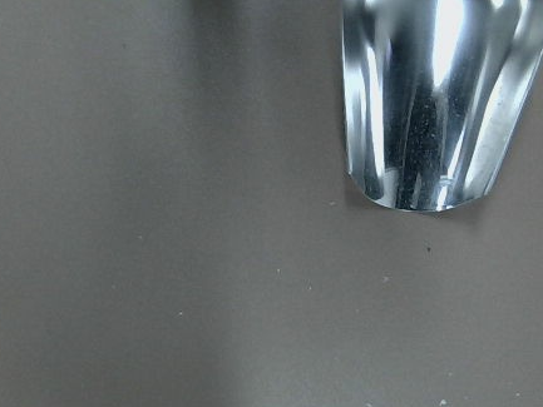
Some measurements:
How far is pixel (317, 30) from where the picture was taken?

It's roughly 301 millimetres from the lens.

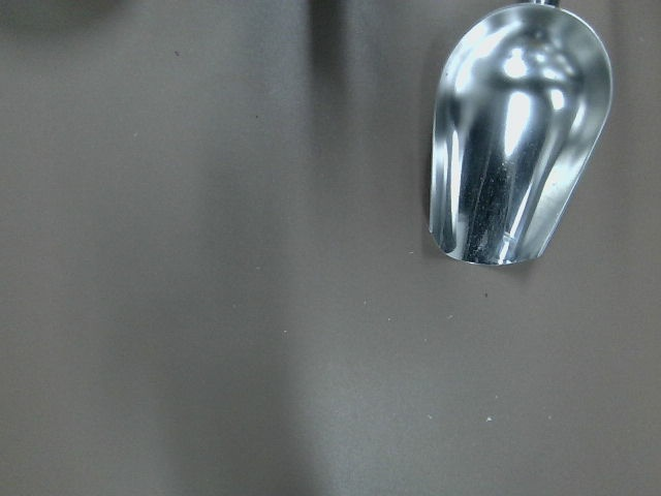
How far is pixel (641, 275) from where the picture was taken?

It's roughly 308 millimetres from the lens.

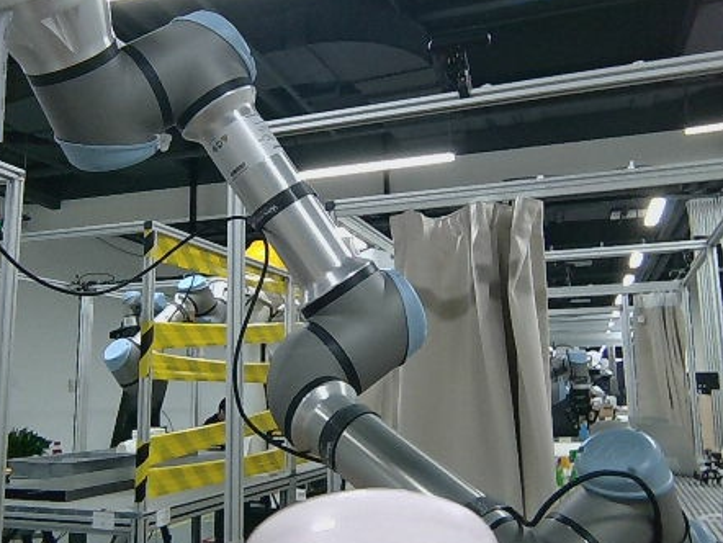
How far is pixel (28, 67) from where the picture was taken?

It's roughly 848 millimetres from the lens.

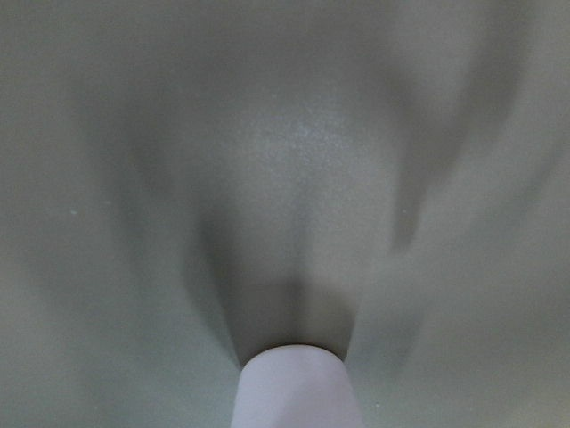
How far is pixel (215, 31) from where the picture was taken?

It's roughly 112 millimetres from the lens.

